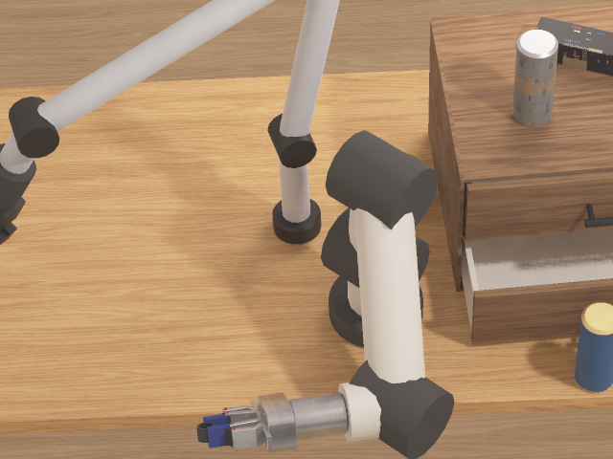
[INFO] the can located at (595, 348) camera depth (m): 2.5
[INFO] 3D distance between the spot at pixel (597, 250) and the spot at pixel (461, 307) (m): 0.2
[INFO] depth gap the spot at pixel (573, 418) vs the spot at pixel (591, 314) (m): 1.2
[INFO] distance from camera to the spot at pixel (597, 250) (m): 2.7
